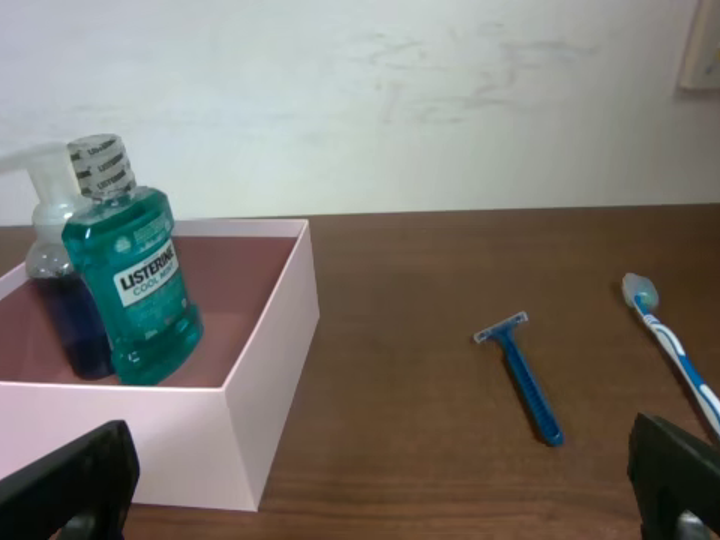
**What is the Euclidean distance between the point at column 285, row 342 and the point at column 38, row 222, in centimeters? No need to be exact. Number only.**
18

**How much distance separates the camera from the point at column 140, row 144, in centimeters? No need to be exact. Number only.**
60

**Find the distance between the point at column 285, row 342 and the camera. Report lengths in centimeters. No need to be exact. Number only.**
32

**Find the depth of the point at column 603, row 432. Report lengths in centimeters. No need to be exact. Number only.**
30

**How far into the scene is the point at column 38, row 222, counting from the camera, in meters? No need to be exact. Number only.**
0.32

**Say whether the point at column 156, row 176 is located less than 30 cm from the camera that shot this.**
No

